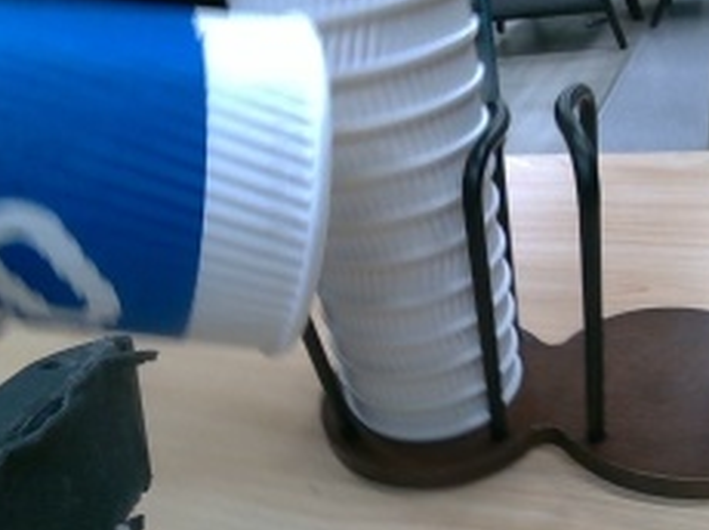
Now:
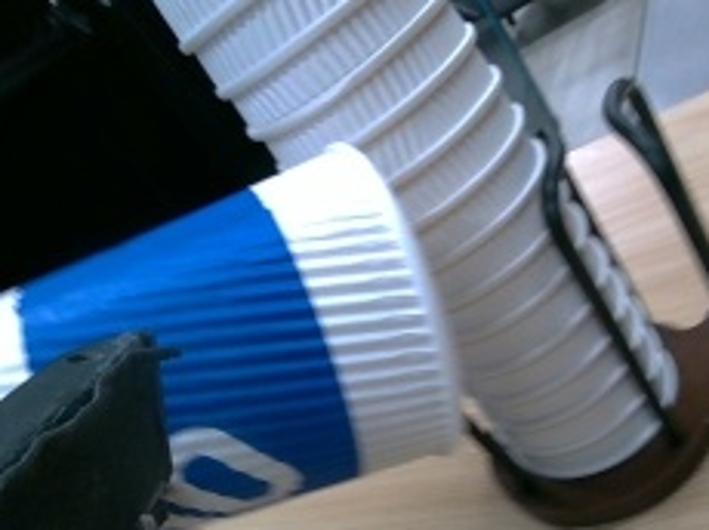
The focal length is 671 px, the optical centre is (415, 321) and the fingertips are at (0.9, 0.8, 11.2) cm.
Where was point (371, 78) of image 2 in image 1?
out of view
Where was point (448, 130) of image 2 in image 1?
[409, 50]
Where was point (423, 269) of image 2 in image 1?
[325, 179]
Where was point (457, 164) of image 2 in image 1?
[405, 89]
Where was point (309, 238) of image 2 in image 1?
[231, 96]
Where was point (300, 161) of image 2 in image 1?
[255, 11]
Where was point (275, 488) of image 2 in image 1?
[91, 311]
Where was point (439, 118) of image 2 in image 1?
[406, 34]
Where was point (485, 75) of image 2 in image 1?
[464, 19]
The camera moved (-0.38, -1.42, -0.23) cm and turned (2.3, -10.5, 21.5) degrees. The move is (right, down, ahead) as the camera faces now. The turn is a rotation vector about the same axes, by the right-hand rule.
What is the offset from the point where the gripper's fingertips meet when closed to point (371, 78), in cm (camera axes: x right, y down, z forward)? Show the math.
In image 1: out of view, so can't triangulate
Depth ≈ 18.7 cm
Right of the camera = (x - centre x) · depth / focal length = (371 - 415) · 18.7 / 671 = -1.2 cm
Down from the camera = (y - centre y) · depth / focal length = (78 - 321) · 18.7 / 671 = -6.8 cm
Offset = (right, down, depth) - fingertips = (-1.2, -6.8, 18.7) - (0.9, 0.8, 11.2) = (-2.1, -7.6, 7.5) cm
Is that point where the fingertips would close? no
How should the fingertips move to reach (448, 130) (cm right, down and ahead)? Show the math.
In image 1: (409, 50)
Lens distortion: small
Without the rotation = (409, 50) rotated by (-2.3, 10.5, -21.5) degrees = (436, 78)
Disparity in y = 78 - 130 = -52 px
Pixels from centre = 78 - 321 = -243 px
Depth = (focal length · move down - pixels from centre · move ahead) / disparity = (671 · (-1.42) - (-243) · (-0.23)) / (-52) = (-952.82 - 55.89) / (-52) = -1008.71 / (-52) = 19.4 cm
Right of the camera = (x - centre x) · depth / focal length = (448 - 415) · 19.4 / 671 = 1.0 cm
Down from the camera = (y - centre y) · depth / focal length = (130 - 321) · 19.4 / 671 = -5.5 cm
Offset = (right, down, depth) - fingertips = (1.0, -5.5, 19.4) - (0.9, 0.8, 11.2) = (0.1, -6.3, 8.2) cm
Is that point where the fingertips would close? no
